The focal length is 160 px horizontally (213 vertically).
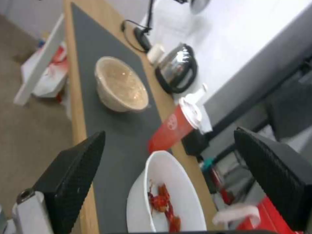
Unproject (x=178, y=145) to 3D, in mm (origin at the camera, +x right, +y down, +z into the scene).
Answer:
(112, 105, 794)

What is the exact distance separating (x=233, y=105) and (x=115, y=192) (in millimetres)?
898

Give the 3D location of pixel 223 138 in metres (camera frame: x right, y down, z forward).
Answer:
(0.536, 0.126, 1.258)

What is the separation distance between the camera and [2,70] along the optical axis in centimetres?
110.1

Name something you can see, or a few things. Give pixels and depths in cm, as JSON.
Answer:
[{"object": "white bowl", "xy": [166, 196], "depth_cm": 48.4}]

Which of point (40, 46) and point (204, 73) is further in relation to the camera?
point (40, 46)

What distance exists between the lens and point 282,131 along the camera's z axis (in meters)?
0.976

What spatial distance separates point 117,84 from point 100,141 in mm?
464

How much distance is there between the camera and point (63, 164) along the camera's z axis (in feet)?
0.267

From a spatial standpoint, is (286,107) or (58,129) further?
(58,129)

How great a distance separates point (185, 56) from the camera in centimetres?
92.3

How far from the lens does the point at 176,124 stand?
495mm

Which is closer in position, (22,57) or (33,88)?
(33,88)

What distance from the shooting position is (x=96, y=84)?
51.0 cm

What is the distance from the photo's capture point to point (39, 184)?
71 mm

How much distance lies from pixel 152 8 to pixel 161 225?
3.175ft

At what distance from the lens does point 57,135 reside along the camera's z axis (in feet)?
3.901

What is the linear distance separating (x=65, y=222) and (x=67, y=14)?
25.01 inches
